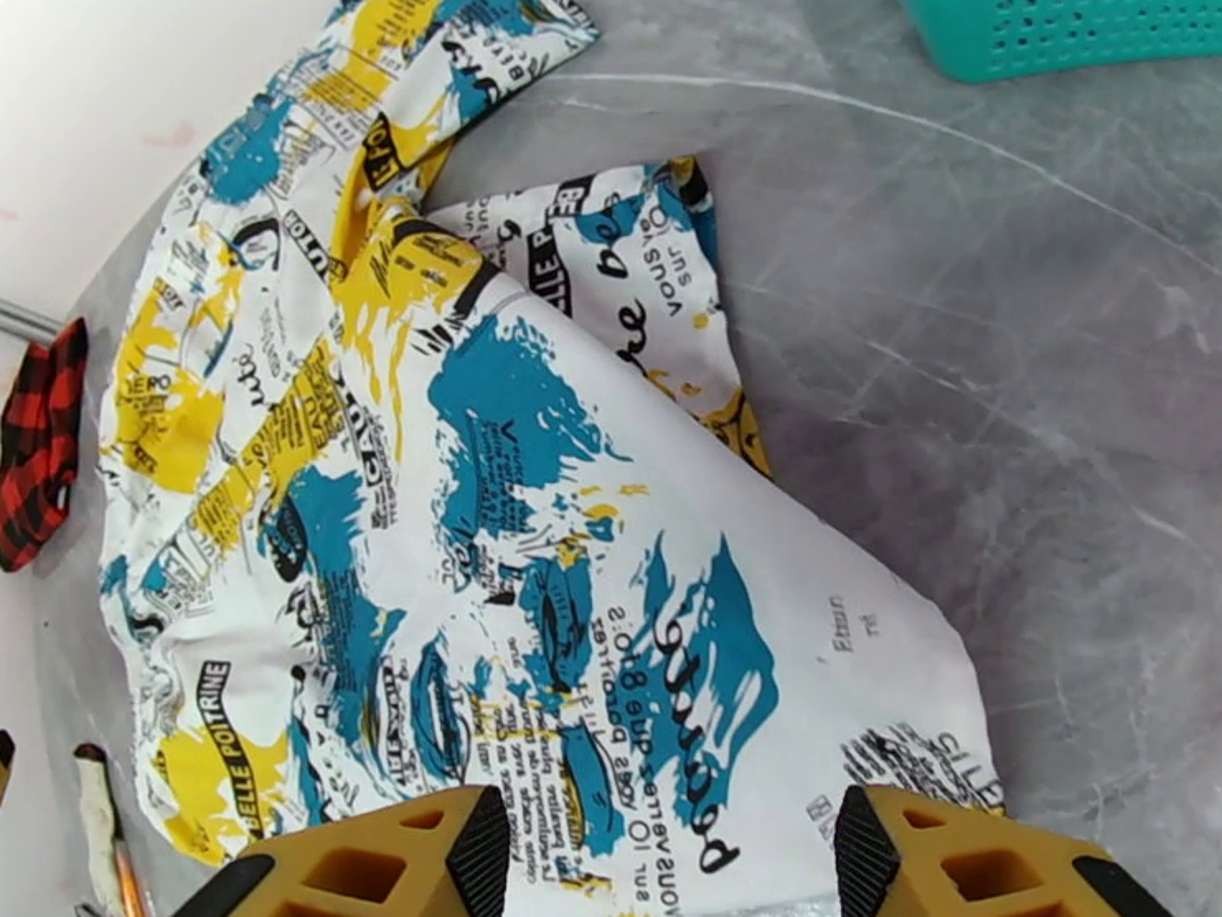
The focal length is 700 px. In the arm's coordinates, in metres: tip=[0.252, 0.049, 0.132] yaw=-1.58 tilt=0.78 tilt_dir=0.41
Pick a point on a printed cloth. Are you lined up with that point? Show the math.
Printed cloth: at (423, 548)
Where the gripper would land if lowered straight down: (817, 722)
Gap right in the image: about -0.155 m
Gap up in the image: about 0.059 m
Image right, in the arm's axes = (cos(yaw), sin(yaw)) = (cos(-1.58), sin(-1.58)) = (-0.009, -1.000)
Image up, in the arm's axes = (-sin(yaw), cos(yaw)) = (1.000, -0.009)
Move = gap right * image right + gap up * image up = -0.155 * (-0.009, -1.000) + 0.059 * (1.000, -0.009) = (0.060, 0.154) m
Target = tip + move = (0.252, 0.049) + (0.060, 0.154) = (0.312, 0.203) m
Length of the move = sqrt(0.060^2 + 0.154^2) = 0.165 m
Lined up (within 0.02 m)? 0.165 >= 0.02, so no
